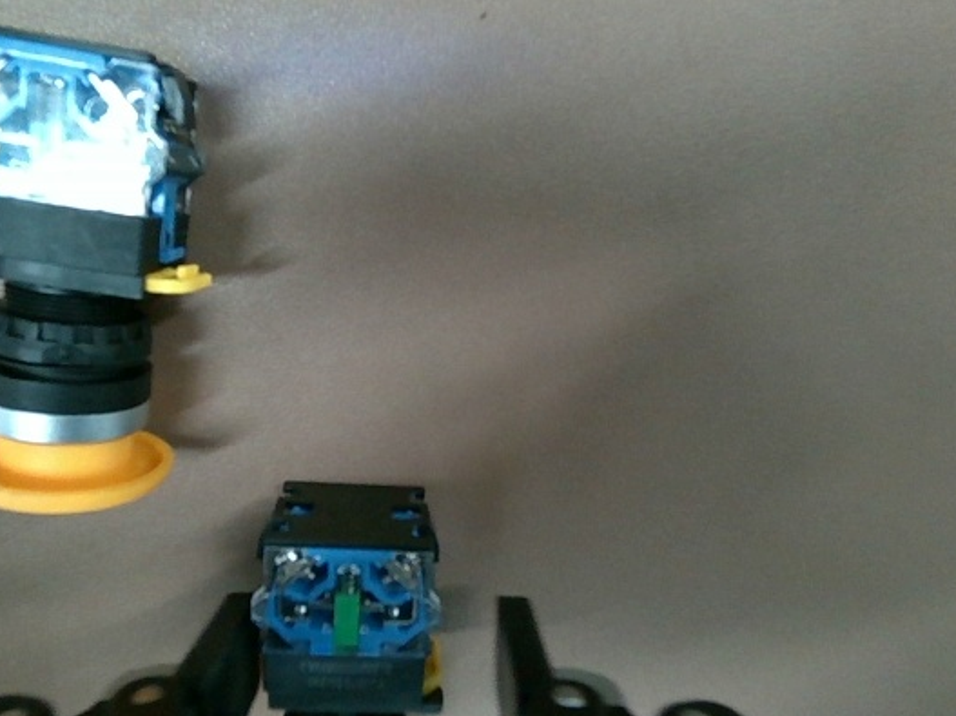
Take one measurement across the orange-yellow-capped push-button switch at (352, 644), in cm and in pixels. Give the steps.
Physical size ≈ 3.5 cm
Endpoints: (262, 646), (440, 643)
Size in the image = √((440 − 262)² + (646 − 643)²) = 178 px
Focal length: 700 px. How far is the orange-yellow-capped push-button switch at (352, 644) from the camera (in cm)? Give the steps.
Distance = focal length × physical size ÷ size in the image = 700 × 3.5 ÷ 178 = 13.8 cm
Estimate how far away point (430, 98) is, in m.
0.135
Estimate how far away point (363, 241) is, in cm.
14.2
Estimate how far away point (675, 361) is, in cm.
15.4
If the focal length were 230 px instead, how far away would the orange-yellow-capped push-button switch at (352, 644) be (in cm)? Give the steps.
Distance = focal length × physical size ÷ size in the image = 230 × 3.5 ÷ 178 = 4.5 cm
